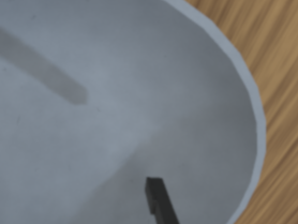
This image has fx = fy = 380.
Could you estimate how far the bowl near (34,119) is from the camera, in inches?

6.7 in

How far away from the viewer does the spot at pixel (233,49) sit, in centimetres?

12.4 cm

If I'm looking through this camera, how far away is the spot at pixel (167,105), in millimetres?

170 mm

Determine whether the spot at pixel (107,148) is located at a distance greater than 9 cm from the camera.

yes

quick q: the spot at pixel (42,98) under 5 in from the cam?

no

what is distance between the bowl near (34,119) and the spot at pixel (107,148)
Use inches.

1.5 in

